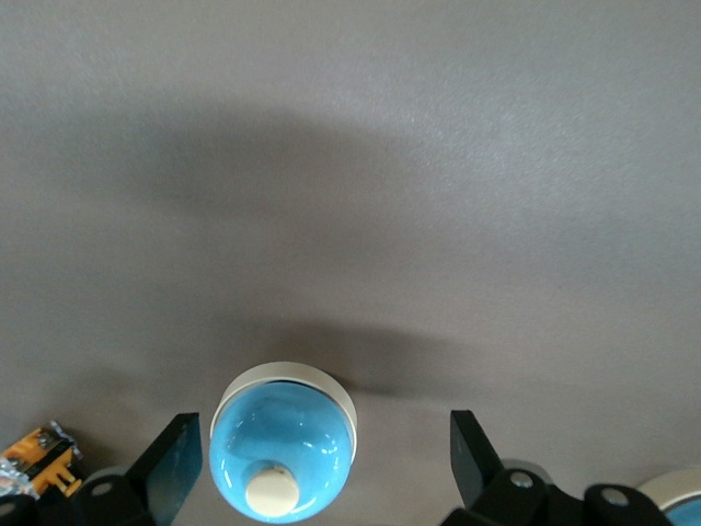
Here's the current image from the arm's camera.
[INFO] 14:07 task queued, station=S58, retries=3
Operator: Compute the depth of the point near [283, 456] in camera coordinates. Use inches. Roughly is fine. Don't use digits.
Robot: six inches
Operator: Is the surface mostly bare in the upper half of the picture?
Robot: Yes, it's empty there.
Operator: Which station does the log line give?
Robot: The log line gives station S58.
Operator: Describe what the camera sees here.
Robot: A plain grey surface with soft shadows fills most of the view. Along the bottom are black gripper fingers, with a shiny rounded blue object with a cream rim and knob between them. A small orange and black item sits at the lower left, and part of another cream and blue object shows at the lower right.
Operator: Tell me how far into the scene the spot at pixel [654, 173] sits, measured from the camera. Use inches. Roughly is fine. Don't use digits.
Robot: six inches
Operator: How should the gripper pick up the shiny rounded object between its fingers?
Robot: Gently, by its sides, without squeezing hard.
